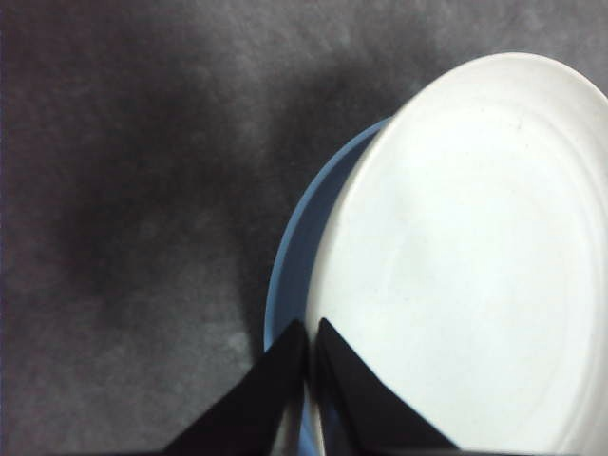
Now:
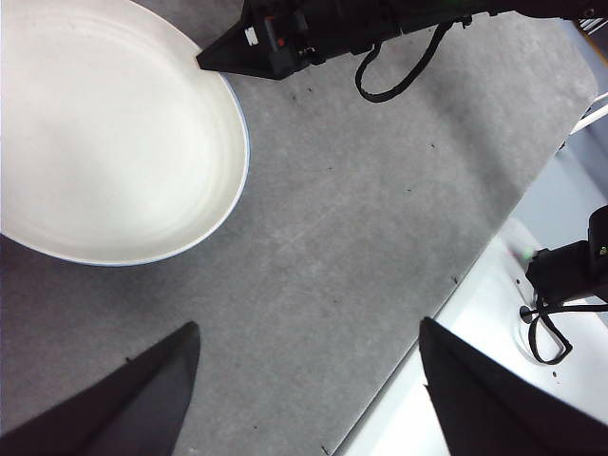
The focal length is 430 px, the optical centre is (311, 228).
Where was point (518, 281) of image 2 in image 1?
out of view
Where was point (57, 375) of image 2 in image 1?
out of view
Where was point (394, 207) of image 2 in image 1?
out of view
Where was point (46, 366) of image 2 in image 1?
out of view
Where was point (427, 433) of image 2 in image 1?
out of view
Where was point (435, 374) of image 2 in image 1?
on the gripper
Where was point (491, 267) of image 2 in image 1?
out of view
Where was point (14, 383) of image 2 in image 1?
out of view
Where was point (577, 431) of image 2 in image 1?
on the gripper
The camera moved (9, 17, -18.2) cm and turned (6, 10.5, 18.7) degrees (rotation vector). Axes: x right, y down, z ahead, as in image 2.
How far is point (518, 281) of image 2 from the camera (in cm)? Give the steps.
Same point in image 1: out of view, so can't triangulate
Depth by eye: about 49.6 cm
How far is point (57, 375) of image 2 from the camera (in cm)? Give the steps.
Same point in image 1: out of view, so can't triangulate
Depth by eye: about 26.0 cm
